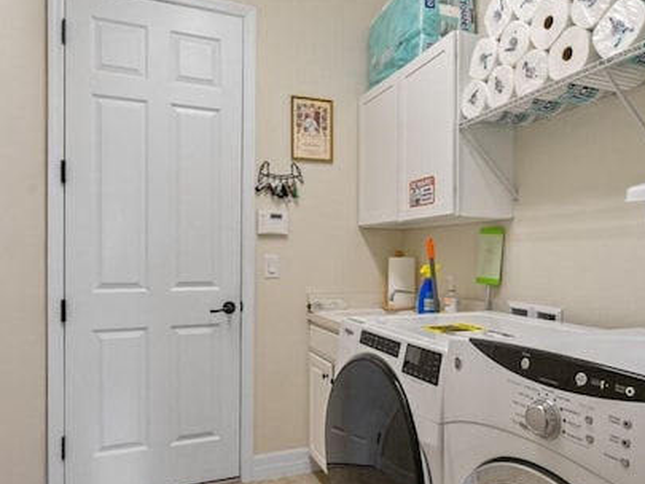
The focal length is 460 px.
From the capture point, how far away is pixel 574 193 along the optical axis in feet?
5.24

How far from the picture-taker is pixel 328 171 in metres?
2.56

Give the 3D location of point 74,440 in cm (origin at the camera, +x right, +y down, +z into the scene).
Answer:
(-113, 91, 211)

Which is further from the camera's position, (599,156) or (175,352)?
(175,352)

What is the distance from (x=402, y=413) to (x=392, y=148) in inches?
56.3

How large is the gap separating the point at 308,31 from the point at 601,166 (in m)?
1.72

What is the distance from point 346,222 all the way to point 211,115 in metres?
0.90

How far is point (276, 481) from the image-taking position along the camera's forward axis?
232cm

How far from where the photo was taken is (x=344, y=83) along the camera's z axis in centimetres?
260

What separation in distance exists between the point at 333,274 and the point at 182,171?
952mm

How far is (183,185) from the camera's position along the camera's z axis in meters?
2.29

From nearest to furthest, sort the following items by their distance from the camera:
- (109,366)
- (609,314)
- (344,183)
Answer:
1. (609,314)
2. (109,366)
3. (344,183)

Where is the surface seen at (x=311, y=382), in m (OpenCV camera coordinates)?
(-0.05, 0.76, 2.42)

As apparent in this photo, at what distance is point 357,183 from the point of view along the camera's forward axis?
8.54 feet

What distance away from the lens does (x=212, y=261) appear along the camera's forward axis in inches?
91.5

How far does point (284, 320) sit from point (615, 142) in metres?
1.70

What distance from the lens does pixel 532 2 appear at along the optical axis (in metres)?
1.48

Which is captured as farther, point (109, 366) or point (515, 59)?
point (109, 366)

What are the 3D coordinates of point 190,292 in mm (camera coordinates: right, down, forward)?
(-647, 251, 2278)

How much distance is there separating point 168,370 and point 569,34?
2.13 metres

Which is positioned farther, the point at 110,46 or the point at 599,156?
the point at 110,46

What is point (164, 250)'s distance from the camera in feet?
7.39

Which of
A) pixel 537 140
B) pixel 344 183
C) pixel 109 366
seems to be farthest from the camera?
pixel 344 183
